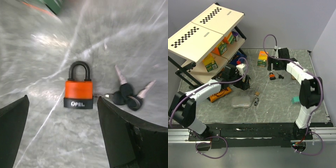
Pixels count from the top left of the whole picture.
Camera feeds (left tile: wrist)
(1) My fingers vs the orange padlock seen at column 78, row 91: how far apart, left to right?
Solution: Roughly 0.022 meters to the right for the orange padlock seen at column 78, row 91.
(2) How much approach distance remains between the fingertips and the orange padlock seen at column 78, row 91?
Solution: Looks like 0.041 meters.
